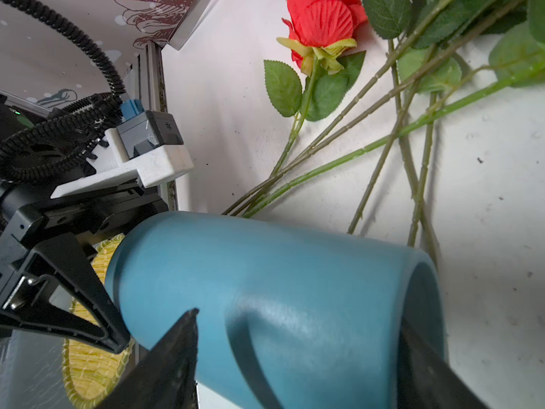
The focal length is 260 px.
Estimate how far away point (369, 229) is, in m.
0.189
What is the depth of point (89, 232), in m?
0.204
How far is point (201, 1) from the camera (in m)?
0.431
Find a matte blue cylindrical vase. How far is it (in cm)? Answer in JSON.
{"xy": [302, 298], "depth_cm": 9.0}
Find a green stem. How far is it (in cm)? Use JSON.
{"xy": [471, 97], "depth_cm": 17.0}
